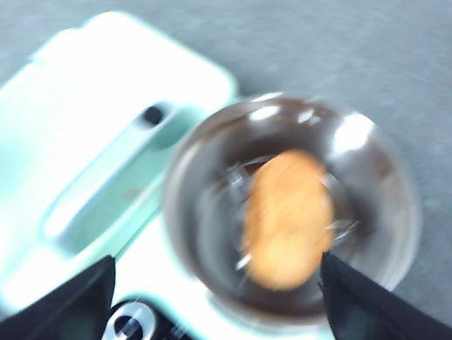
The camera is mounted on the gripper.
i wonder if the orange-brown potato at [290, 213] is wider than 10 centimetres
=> No.
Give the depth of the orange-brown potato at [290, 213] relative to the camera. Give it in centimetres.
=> 24.3 centimetres.
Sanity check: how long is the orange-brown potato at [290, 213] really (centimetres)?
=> 8.8 centimetres.
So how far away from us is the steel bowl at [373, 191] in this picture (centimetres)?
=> 26.4 centimetres.
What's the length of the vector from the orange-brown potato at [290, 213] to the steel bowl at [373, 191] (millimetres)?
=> 64 millimetres.
